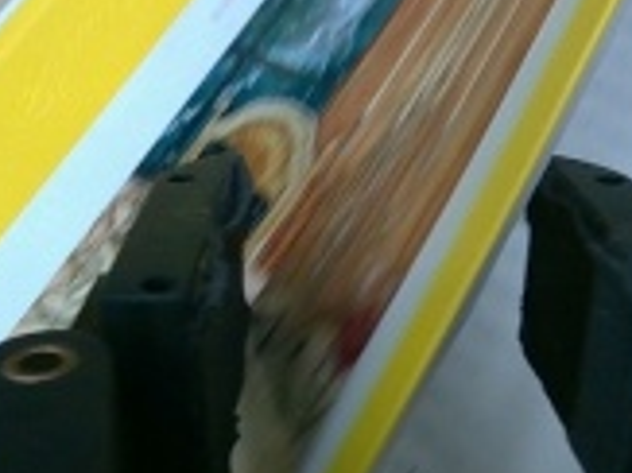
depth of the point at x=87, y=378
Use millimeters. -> 73 millimeters
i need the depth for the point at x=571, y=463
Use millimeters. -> 136 millimeters
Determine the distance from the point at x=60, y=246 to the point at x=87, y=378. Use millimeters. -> 83 millimeters
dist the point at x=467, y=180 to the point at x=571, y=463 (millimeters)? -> 61 millimeters
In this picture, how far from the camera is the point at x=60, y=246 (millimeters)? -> 152 millimeters
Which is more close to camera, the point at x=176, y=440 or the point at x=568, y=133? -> the point at x=176, y=440
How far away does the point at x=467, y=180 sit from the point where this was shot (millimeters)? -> 101 millimeters
